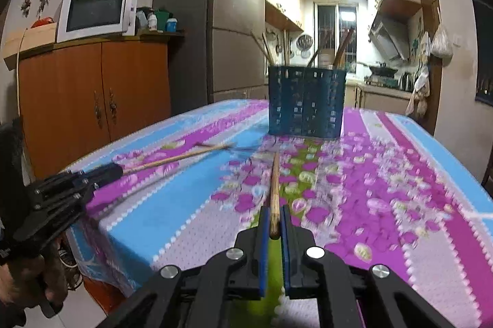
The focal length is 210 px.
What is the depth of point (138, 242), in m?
0.150
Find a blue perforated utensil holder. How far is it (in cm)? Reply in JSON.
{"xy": [307, 97], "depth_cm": 36.6}
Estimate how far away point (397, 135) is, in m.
0.451
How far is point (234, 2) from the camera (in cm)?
92.5
